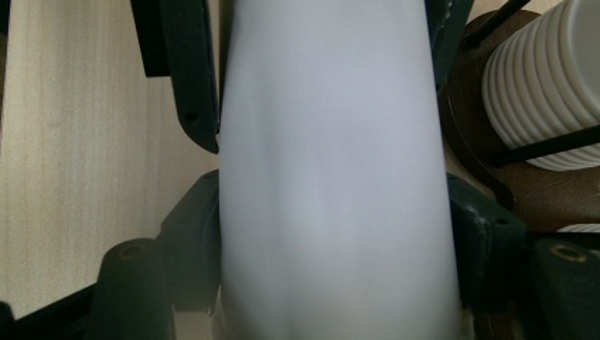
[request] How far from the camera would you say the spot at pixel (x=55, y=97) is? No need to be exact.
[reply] About 13 cm.
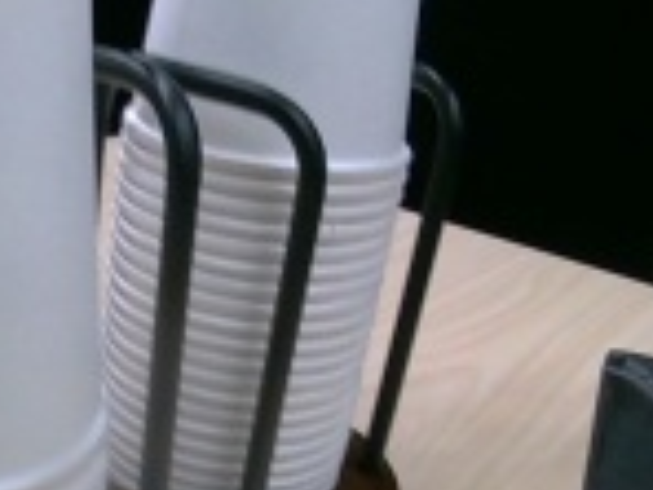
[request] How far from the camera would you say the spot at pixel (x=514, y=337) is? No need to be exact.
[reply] About 45 cm.
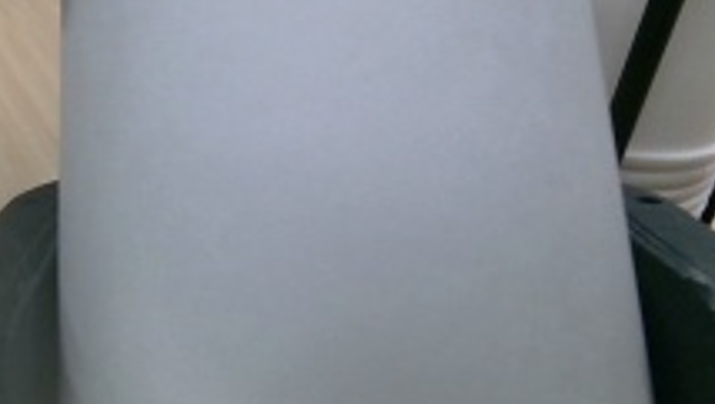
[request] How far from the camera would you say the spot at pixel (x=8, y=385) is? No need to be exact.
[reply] About 6 cm.
